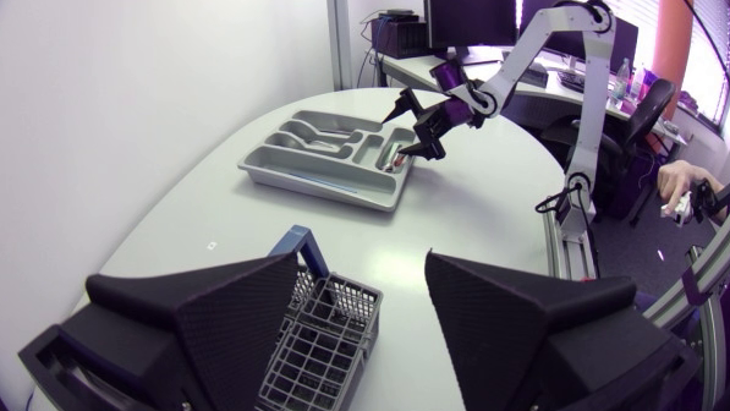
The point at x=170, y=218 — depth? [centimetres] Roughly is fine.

53 centimetres

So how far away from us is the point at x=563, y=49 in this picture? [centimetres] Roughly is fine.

118 centimetres

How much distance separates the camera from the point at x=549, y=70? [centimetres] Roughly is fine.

128 centimetres

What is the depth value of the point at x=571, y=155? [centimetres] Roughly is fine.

36 centimetres

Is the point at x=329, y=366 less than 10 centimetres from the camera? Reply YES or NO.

NO

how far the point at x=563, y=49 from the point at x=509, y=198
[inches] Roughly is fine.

58 inches

